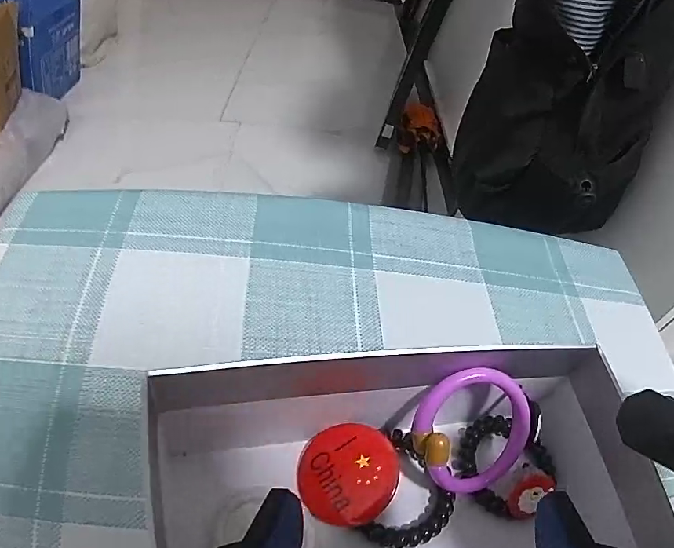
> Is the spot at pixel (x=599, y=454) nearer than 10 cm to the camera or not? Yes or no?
no
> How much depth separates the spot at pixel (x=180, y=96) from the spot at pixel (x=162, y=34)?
27.1 cm
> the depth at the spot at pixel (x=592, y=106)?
41.8 cm
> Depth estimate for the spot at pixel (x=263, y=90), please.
127.0 cm
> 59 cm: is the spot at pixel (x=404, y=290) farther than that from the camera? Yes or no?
no
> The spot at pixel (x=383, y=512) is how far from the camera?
18.0 cm
